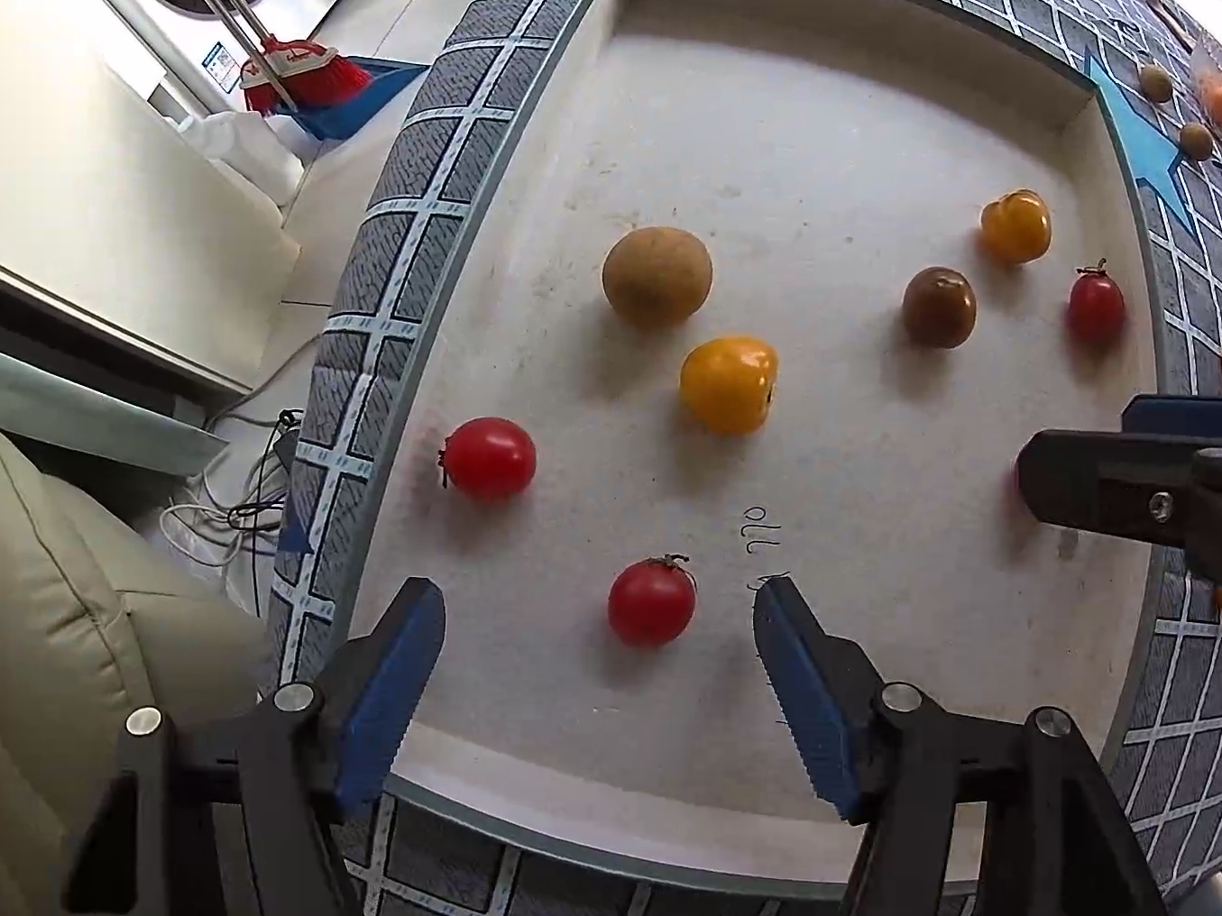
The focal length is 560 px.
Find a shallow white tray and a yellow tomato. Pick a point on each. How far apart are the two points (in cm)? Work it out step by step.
Shallow white tray: at (806, 115), depth ≈ 16.2 cm
Yellow tomato: at (726, 380), depth ≈ 12.5 cm
Gap in the image plane ≈ 11.0 cm
Depth gap = 16.2 - 12.5 = 3.7 cm
Total distance = √(gap in the image plane² + depth gap²) = √(11.0² + 3.7²) = 11.6 cm
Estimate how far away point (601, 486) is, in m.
0.143
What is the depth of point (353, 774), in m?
0.064
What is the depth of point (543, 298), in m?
0.155
